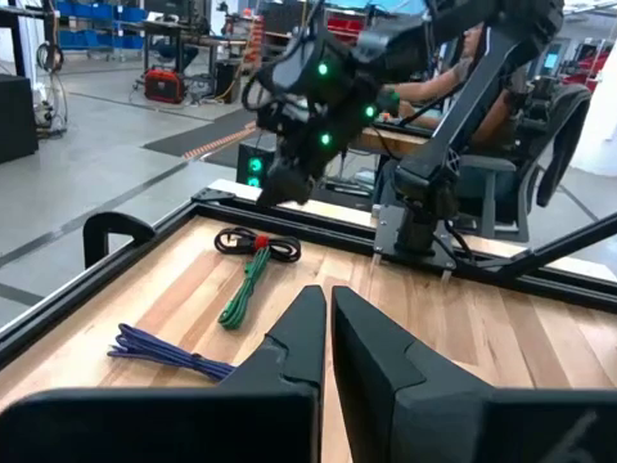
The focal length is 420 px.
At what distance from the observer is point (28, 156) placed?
9.938 feet

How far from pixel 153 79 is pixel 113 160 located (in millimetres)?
2209

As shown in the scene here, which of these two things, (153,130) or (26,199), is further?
(153,130)

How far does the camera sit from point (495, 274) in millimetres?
627

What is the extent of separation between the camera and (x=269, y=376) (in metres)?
0.062

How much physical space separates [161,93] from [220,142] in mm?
1628

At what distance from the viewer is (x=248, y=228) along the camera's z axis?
688mm

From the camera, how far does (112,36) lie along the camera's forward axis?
5326 millimetres

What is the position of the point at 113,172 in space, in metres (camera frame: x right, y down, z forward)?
(-1.417, -0.426, 2.989)

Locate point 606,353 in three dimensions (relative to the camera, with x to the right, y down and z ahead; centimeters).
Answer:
(37.0, 15.1, 52.0)

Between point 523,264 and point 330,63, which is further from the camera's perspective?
point 523,264

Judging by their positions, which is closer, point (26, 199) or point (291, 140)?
point (291, 140)

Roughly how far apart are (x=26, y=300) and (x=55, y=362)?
1.556 meters

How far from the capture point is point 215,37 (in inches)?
200.00

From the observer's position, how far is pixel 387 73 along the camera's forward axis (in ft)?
1.495

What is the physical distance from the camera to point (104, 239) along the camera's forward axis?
22.23 inches

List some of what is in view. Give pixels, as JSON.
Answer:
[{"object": "green braided cable", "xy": [246, 290]}]

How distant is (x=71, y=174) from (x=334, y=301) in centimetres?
324.9
